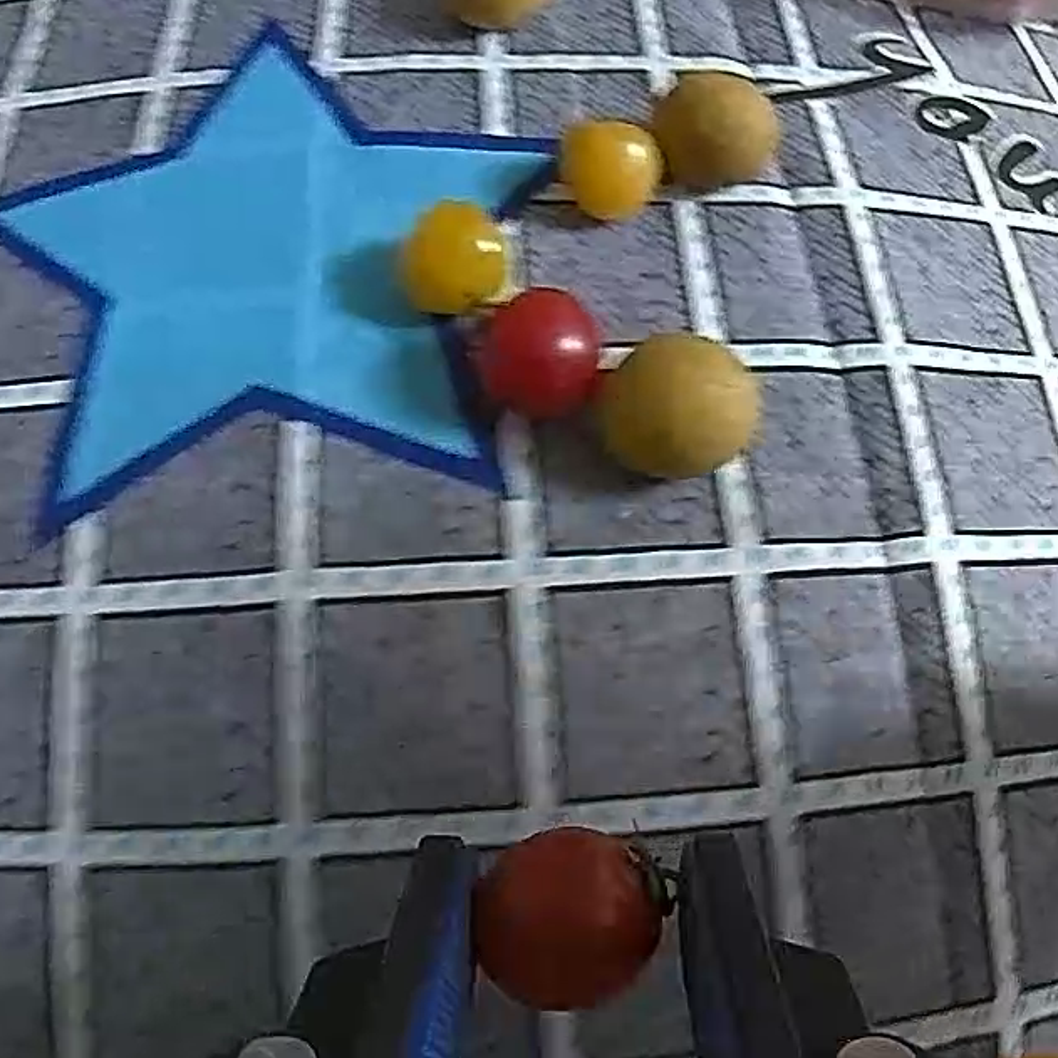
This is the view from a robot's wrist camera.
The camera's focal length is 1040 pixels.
Calculate the distance from the red cherry tomato at (535,349) to the grey grid-patterned cloth at (69,803). Answer in centimeters.

around 11.0 cm

the red cherry tomato at (535,349) how wide
Answer in centimeters.

around 2.2 cm

